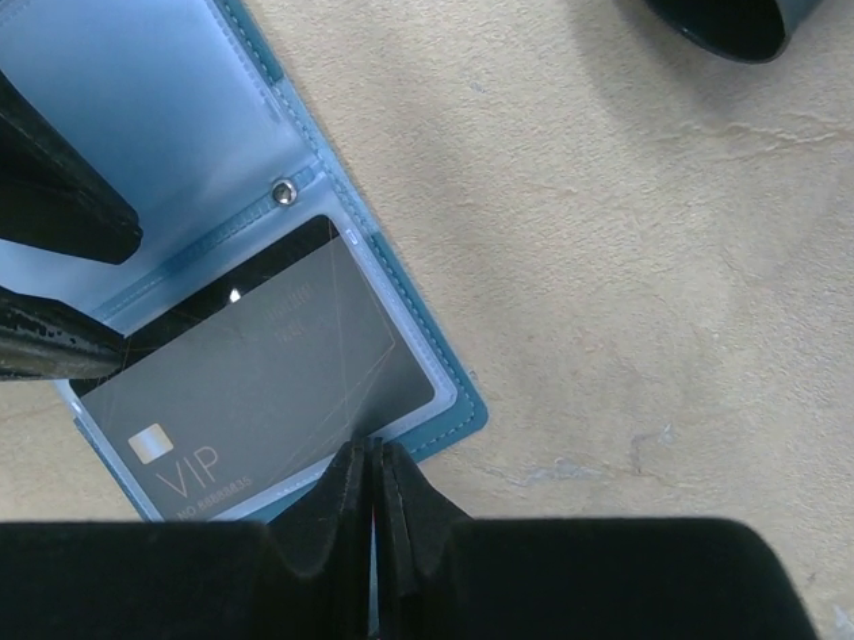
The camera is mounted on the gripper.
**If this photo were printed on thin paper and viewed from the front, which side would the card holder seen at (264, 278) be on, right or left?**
left

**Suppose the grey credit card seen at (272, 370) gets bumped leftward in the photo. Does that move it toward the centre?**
no

